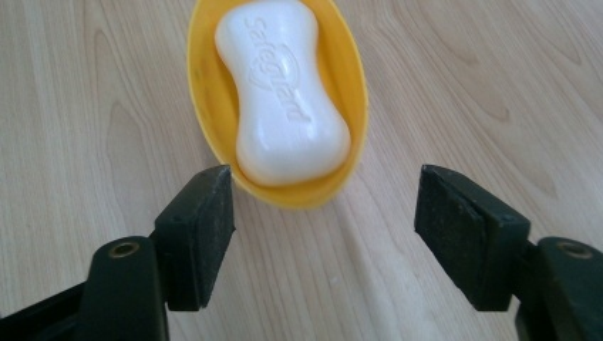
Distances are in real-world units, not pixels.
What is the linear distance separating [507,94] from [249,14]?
161 millimetres

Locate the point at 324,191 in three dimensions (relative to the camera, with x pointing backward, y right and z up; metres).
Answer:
(-0.131, 0.010, -0.009)

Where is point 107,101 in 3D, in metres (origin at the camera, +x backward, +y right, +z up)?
(-0.196, -0.123, 0.044)

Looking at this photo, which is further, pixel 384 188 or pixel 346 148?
pixel 384 188

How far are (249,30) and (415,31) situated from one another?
0.398ft

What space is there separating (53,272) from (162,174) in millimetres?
78

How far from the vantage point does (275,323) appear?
15.8 centimetres

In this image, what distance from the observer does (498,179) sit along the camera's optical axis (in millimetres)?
176

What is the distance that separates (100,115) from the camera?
0.19 metres

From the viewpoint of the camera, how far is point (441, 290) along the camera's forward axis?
0.527ft

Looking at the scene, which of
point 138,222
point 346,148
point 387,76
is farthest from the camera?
point 387,76

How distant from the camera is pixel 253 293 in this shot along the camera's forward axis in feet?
0.53

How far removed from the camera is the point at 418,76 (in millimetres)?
195

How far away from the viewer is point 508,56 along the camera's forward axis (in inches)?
7.78

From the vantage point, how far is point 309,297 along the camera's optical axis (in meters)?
0.16

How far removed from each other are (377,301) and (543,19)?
8.40 inches

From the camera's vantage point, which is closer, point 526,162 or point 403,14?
point 526,162
